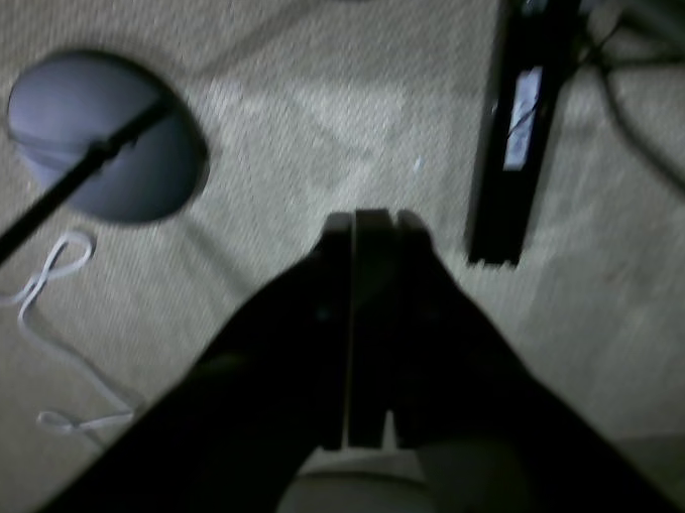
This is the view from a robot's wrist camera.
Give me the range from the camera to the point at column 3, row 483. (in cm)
131.1 cm
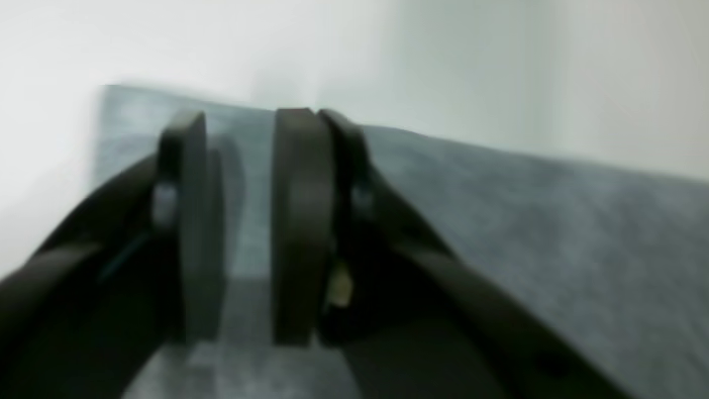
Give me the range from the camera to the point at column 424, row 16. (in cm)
17.9 cm
